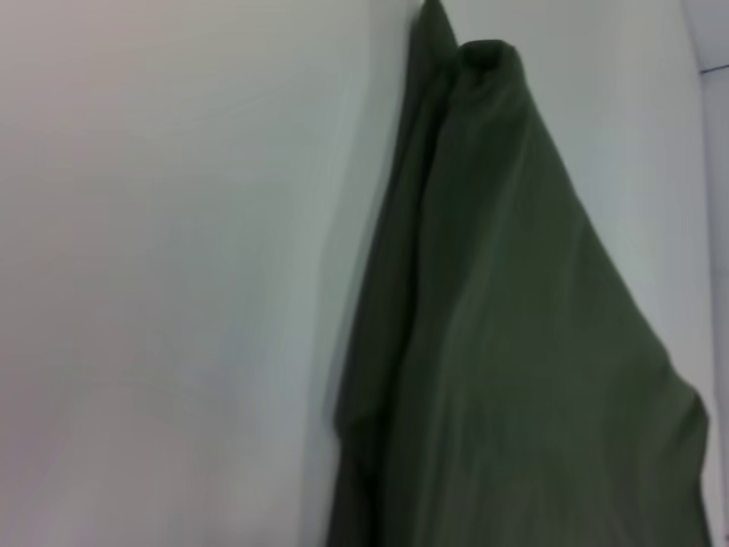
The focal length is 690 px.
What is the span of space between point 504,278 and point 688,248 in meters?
0.596

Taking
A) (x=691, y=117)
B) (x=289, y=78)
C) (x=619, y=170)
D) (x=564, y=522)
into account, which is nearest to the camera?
(x=289, y=78)

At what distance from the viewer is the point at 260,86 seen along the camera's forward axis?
0.196 m

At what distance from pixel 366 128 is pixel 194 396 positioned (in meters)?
0.120

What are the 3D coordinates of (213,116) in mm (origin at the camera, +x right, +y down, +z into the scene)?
(-37, -41, 179)

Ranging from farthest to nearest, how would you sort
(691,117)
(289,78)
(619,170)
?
(691,117) > (619,170) > (289,78)

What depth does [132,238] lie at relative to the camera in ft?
0.502

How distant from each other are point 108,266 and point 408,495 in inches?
5.03

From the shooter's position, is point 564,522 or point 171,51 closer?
point 171,51

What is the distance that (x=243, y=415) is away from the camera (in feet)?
0.579

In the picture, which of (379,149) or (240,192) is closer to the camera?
(240,192)

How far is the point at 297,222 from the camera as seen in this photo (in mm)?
204

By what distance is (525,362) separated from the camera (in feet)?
1.097

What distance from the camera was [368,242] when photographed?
23.6cm

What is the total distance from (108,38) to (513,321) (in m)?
0.226

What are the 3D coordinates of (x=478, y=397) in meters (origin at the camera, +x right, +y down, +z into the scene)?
(0.050, 0.049, 0.286)

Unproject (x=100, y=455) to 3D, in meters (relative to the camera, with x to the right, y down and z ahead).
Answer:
(-0.052, 0.036, 0.141)

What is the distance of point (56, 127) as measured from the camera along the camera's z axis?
0.141 meters

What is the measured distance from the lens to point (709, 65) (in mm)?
1116

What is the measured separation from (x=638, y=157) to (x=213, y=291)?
563 mm

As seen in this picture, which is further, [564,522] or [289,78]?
[564,522]

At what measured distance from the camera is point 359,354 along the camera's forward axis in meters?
0.222

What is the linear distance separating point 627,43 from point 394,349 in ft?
1.768
